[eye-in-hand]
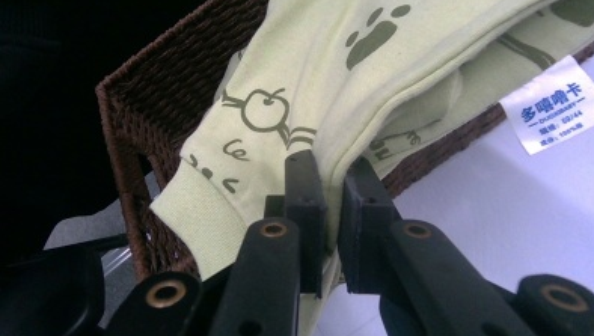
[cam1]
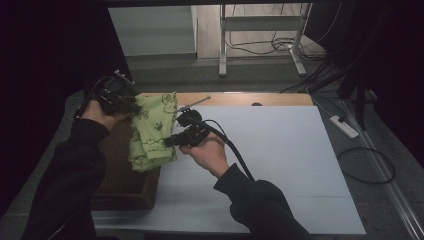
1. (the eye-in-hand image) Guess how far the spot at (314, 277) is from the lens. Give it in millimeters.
Around 80mm.
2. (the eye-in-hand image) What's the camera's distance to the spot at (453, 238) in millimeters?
Around 253mm.
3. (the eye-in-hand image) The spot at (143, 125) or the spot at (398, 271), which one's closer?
The spot at (398, 271).
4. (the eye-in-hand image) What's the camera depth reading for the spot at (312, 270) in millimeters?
Around 80mm.
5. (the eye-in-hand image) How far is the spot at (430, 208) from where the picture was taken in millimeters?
Around 269mm.
